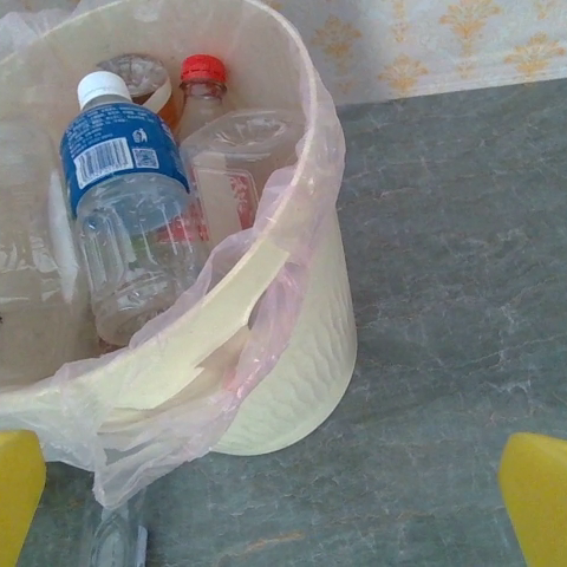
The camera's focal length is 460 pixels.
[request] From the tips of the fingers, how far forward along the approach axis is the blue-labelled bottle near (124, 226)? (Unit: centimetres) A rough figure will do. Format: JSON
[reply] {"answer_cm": 14}
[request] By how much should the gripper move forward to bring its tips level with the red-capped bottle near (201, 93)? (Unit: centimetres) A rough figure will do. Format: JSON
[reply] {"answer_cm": 26}
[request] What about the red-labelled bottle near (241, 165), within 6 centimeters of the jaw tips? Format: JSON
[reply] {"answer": false}
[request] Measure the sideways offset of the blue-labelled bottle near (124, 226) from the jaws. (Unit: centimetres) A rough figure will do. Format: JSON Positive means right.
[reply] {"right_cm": -7}
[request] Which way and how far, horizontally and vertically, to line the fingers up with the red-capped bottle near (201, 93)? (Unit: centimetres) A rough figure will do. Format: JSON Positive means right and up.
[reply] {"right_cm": -5, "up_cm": 5}
